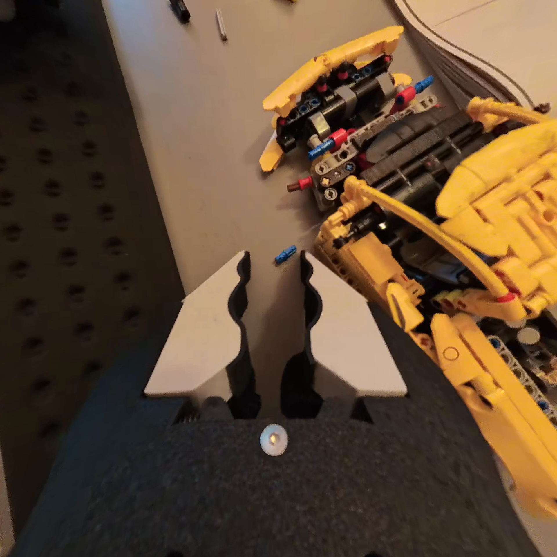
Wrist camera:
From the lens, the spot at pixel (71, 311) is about 5 in away.
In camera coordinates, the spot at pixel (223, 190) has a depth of 6 in.
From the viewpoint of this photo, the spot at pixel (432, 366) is 3 in away.
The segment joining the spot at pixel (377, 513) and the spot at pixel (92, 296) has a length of 6 in.
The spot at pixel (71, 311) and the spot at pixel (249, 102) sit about 7 in from each other.
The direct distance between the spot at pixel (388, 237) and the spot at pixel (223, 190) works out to 4 in.
